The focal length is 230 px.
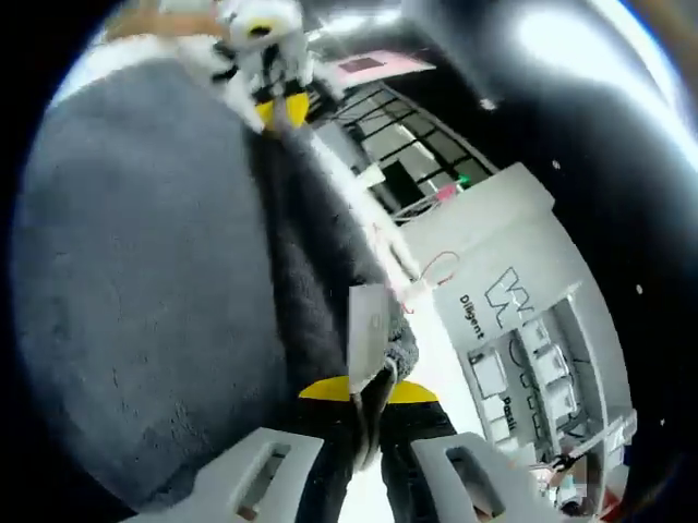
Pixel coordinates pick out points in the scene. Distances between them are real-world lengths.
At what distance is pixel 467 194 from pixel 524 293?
4.482ft

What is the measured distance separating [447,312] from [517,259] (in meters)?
1.04

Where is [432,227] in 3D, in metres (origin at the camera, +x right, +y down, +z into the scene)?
(0.834, -0.535, 2.640)

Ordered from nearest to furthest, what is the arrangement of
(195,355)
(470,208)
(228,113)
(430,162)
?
1. (195,355)
2. (228,113)
3. (470,208)
4. (430,162)

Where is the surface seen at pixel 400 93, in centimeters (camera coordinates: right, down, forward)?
(92.1, -433.0, 428.8)

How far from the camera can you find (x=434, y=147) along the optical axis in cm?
368.9

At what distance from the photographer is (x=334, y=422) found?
65 millimetres

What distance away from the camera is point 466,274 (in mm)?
2460

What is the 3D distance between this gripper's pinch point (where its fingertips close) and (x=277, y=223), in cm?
11.9

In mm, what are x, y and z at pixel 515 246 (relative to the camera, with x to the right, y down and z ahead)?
(1774, -292, 2252)

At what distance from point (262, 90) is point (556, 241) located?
3044 mm

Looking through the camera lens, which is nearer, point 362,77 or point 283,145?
point 283,145

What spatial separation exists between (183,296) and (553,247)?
9.985ft

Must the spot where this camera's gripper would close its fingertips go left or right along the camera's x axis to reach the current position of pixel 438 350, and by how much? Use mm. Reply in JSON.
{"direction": "right", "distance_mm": 186}

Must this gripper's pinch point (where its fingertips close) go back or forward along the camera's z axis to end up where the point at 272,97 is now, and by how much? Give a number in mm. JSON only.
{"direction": "forward", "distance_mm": 49}

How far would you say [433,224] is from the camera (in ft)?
8.67

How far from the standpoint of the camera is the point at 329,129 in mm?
2452

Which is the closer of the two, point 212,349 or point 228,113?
point 212,349

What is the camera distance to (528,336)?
1.61m

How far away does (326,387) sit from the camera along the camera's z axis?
0.09 metres

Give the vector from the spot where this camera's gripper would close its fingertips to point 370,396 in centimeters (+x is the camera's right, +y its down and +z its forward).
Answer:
(-0.8, -0.8, -4.9)

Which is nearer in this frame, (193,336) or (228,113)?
(193,336)

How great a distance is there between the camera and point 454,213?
256.0 cm

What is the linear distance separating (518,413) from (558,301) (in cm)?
131.5

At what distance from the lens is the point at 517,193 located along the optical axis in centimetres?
223.8

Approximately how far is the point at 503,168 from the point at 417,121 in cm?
223.2

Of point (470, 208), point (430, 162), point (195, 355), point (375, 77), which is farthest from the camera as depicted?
point (430, 162)
